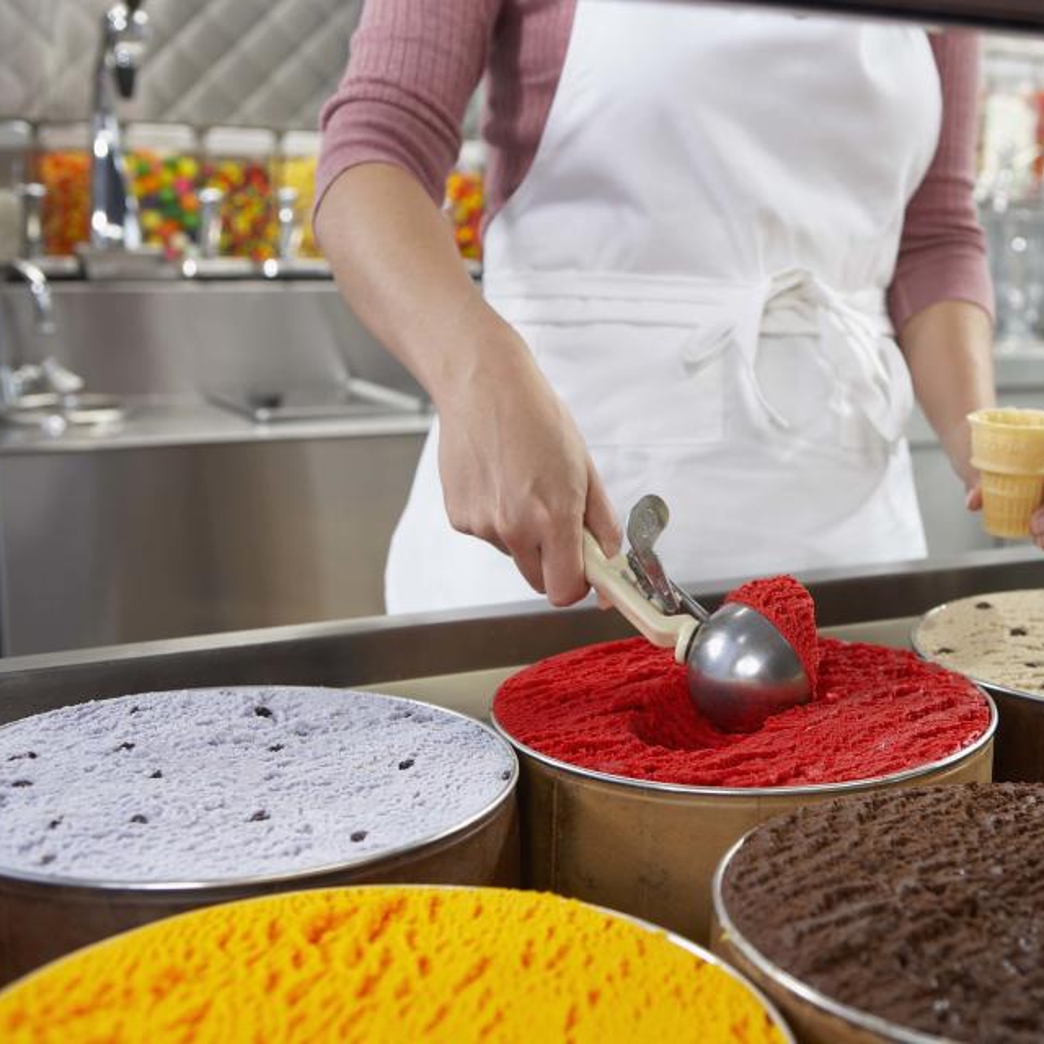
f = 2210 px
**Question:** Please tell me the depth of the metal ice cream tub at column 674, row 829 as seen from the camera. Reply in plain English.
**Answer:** Approximately 1.01 m.

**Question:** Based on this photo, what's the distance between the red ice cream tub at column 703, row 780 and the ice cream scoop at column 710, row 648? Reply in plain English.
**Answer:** The distance is about 0.10 m.

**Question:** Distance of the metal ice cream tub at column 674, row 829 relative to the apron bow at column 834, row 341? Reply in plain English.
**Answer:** My estimate is 0.54 m.

